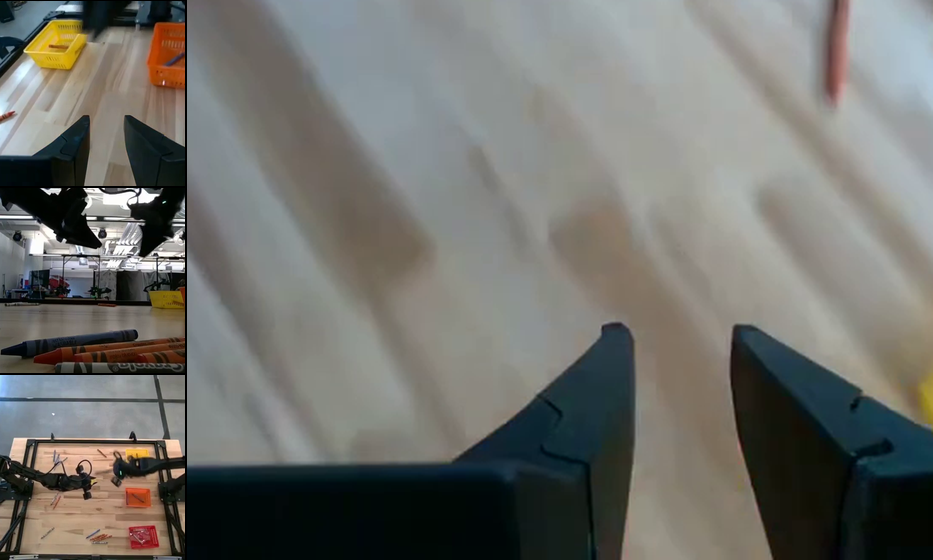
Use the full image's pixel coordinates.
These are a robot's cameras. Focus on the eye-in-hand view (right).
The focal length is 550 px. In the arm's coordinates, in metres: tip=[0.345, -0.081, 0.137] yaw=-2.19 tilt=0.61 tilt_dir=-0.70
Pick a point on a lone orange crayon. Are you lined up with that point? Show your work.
Lone orange crayon: pixel (835, 24)
Going straight down, the gripper lands at: (645, 373)
Gap right in the picture ≈ 0.104 m
Gap up in the picture ≈ 0.186 m
Picture right, in the arm's axes = (cos(yaw), sin(yaw)) = (cos(-2.19), sin(-2.19)) = (-0.580, -0.814)
Picture up, in the arm's axes = (-sin(yaw), cos(yaw)) = (0.814, -0.580)
Move = gap right × picture right + gap up × picture up = 0.104 × (-0.580, -0.814) + 0.186 × (0.814, -0.580) = (0.091, -0.193) m
New position = tip + move = (0.345, -0.081) + (0.091, -0.193) = (0.436, -0.274) m
Distance to move = √(0.091² + (-0.193)²) = 0.213 m
Lined up (within 0.02 m)? 0.213 ≥ 0.02, so no
